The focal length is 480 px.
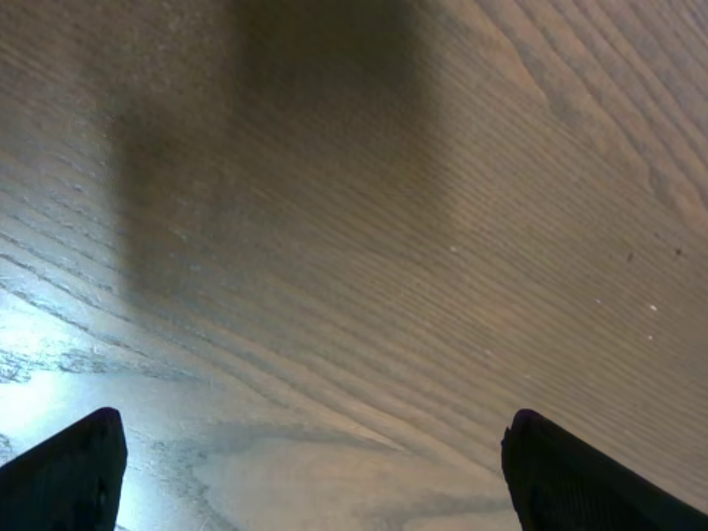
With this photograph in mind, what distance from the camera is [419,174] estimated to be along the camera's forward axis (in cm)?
22.1

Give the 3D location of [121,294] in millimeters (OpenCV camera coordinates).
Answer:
(-89, 11, 176)

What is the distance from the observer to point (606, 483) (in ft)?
0.225

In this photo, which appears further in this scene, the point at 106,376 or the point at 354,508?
the point at 354,508

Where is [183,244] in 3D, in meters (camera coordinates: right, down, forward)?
(-0.067, -0.008, 0.183)

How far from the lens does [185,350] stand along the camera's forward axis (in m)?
0.189

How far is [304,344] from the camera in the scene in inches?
8.28

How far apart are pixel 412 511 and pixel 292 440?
81 mm

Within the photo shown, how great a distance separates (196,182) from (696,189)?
28.6cm

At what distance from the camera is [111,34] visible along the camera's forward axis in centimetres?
16.2

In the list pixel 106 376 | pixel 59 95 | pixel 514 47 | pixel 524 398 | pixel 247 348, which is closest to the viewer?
pixel 59 95

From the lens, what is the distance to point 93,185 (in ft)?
0.546

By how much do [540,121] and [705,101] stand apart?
0.391ft

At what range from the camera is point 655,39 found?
0.268 metres

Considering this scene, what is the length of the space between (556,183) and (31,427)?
26.2 cm

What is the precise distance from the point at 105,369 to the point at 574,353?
0.241 m

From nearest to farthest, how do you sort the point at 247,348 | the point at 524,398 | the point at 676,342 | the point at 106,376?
the point at 106,376 → the point at 247,348 → the point at 524,398 → the point at 676,342

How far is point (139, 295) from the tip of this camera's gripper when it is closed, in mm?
114

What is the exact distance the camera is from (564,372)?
27.7 cm

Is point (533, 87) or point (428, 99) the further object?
point (533, 87)

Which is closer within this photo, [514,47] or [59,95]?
[59,95]

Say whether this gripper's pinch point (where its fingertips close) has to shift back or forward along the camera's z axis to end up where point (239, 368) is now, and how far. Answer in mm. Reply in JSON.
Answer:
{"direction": "forward", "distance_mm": 105}

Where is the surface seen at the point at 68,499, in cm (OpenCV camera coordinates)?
(-4.7, 3.9, 7.4)

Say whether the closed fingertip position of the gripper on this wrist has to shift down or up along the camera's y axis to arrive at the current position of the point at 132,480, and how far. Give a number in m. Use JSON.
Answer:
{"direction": "down", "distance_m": 0.054}

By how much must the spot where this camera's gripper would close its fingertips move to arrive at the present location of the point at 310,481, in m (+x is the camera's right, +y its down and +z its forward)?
(-0.011, 0.067, 0.127)

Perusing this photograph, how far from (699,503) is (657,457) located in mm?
64

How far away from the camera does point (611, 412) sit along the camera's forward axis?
29.8cm
